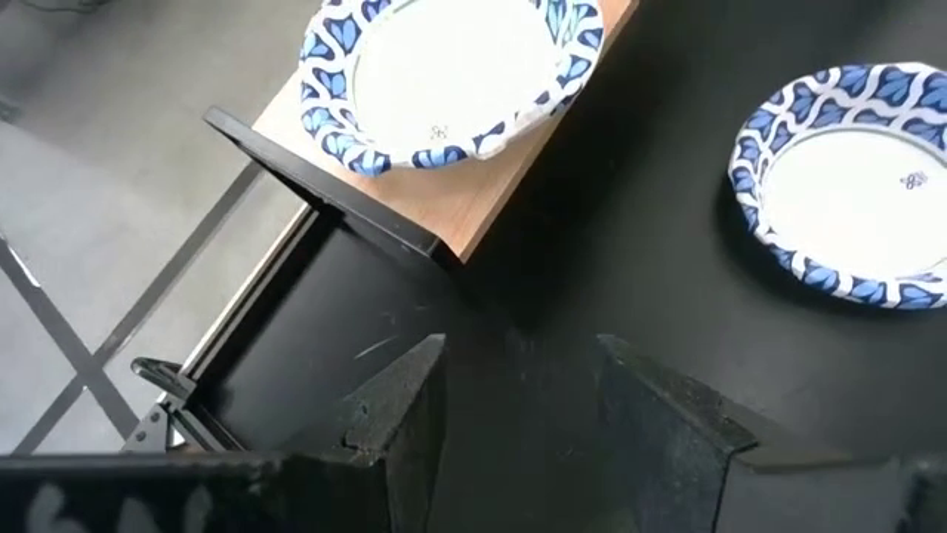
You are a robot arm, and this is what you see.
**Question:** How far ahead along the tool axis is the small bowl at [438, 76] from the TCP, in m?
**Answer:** Roughly 0.241 m.

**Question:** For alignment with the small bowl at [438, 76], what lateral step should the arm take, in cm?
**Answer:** Looks like 3.6 cm to the left.

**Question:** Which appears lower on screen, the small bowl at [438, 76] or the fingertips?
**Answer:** In the image, the fingertips appear lower than the small bowl at [438, 76].

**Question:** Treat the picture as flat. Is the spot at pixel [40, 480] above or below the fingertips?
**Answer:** The spot at pixel [40, 480] appears below the fingertips in the picture.

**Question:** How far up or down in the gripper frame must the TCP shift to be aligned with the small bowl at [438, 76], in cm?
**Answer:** It's 6.9 cm up in the gripper's frame.

